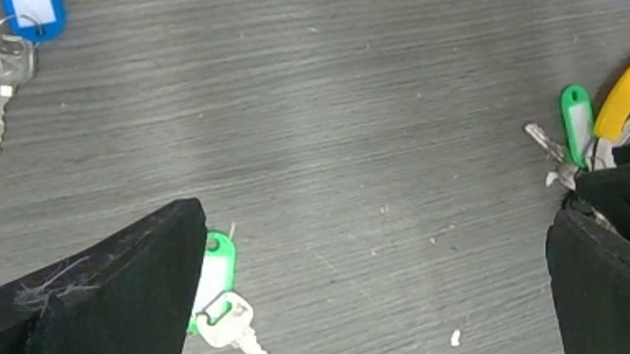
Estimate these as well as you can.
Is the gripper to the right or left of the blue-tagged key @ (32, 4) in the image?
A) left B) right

B

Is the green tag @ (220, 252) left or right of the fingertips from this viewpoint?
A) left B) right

A

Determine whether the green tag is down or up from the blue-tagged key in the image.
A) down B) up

A

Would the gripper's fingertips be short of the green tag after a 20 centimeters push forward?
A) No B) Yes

A

